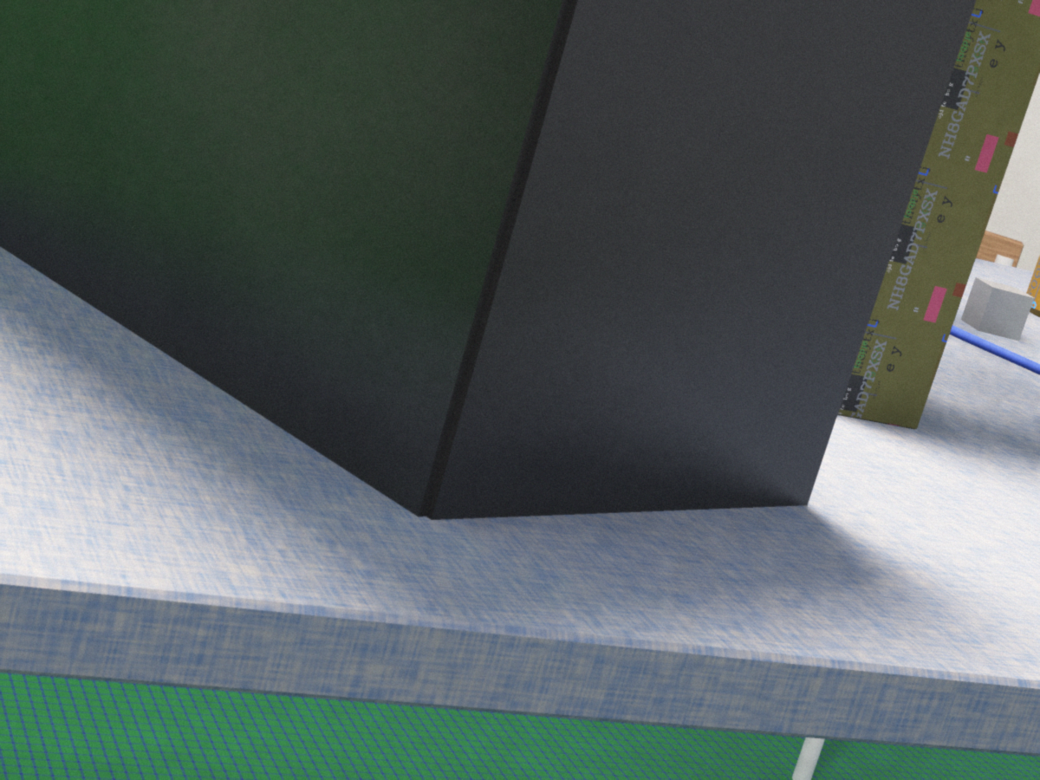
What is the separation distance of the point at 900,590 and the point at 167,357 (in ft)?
0.927

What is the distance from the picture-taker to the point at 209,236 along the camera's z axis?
673 millimetres

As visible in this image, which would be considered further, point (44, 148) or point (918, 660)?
point (44, 148)

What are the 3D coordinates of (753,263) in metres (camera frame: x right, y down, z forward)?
(0.083, -0.045, 0.656)

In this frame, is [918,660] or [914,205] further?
[914,205]

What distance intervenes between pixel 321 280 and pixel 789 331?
179 millimetres

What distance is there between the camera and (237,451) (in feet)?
1.980

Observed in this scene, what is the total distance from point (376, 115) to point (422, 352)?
3.25 inches

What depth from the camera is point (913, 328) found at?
91.8cm

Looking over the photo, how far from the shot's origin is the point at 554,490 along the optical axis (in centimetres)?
62.7

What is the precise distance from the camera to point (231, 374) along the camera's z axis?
662 millimetres

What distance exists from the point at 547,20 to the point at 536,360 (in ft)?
0.362

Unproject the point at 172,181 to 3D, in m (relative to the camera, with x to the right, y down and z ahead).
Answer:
(-0.131, -0.078, 0.690)

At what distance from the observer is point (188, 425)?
616mm

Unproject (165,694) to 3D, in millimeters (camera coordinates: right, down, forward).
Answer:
(-484, 415, 2504)

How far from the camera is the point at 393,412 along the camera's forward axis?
0.600m

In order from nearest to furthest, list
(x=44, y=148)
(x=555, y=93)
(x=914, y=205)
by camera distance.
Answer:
1. (x=555, y=93)
2. (x=44, y=148)
3. (x=914, y=205)

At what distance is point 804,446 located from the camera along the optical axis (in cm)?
72.1

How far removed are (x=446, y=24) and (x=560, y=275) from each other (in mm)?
88

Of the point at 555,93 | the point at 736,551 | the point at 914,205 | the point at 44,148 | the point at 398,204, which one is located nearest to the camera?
the point at 555,93

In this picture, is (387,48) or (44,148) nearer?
(387,48)

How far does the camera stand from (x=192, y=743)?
2.393 meters

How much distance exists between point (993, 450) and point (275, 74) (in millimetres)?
466
